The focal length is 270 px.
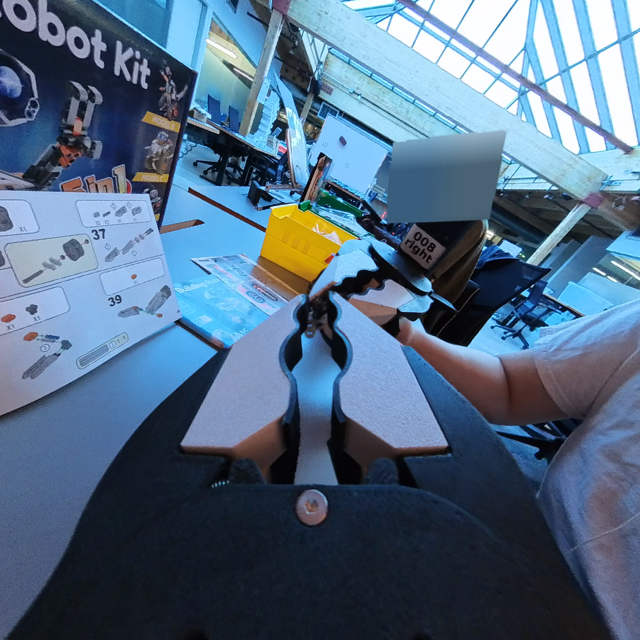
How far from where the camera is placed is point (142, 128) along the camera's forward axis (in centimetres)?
21.4

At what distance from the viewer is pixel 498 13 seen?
15.503 feet

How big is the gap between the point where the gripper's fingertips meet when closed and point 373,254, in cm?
11.7

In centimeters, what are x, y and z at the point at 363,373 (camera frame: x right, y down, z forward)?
(1.4, 1.7, 8.4)

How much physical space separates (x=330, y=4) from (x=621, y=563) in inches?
271.15

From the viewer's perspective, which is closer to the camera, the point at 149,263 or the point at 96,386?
the point at 96,386

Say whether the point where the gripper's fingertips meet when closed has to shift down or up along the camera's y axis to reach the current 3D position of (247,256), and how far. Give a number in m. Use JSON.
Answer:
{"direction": "up", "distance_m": 0.114}

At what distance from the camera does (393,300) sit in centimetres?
20.1

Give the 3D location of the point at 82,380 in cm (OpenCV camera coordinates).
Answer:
(-18.0, 4.6, 20.4)

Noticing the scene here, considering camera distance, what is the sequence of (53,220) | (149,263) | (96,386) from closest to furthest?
(53,220) < (96,386) < (149,263)

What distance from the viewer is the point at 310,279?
0.587 meters

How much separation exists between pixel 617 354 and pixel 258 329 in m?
0.409

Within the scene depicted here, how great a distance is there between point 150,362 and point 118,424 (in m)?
0.064

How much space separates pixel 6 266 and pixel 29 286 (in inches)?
0.61

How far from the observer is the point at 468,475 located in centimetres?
5.8

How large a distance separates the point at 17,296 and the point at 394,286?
24.8 centimetres

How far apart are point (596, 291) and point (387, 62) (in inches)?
220.86

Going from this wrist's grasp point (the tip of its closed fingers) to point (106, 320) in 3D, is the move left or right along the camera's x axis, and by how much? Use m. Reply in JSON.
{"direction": "left", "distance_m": 0.172}

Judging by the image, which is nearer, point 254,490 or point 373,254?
point 254,490

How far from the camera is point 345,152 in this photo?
3.492 metres

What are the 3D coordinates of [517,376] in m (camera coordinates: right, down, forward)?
(0.275, 0.078, 0.373)

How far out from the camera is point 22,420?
16.8 cm

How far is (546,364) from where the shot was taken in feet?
1.149

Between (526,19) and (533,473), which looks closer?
(533,473)

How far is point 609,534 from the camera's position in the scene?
244 mm

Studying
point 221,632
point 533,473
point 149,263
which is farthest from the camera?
point 533,473

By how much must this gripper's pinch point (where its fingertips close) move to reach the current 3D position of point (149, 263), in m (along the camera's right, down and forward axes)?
(-0.163, -0.040, 0.106)
